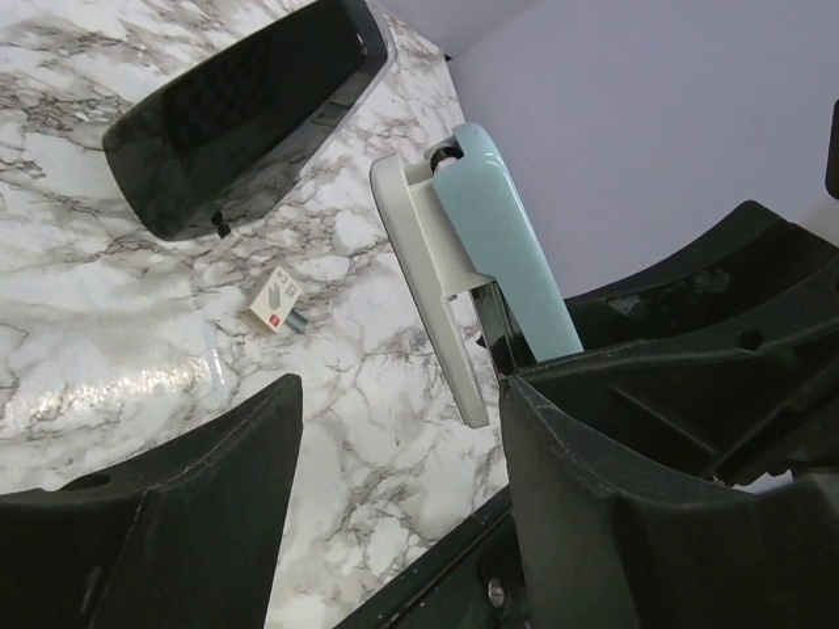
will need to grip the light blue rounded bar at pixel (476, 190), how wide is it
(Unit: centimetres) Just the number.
1.9
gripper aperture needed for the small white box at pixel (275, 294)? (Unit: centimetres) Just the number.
3.3
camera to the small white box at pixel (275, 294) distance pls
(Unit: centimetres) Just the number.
41.9
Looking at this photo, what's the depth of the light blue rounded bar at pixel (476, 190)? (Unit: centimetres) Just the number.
14.0
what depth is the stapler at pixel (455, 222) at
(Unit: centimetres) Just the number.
14.4
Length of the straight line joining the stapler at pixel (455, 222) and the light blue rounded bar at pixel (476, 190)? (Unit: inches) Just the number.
0.4
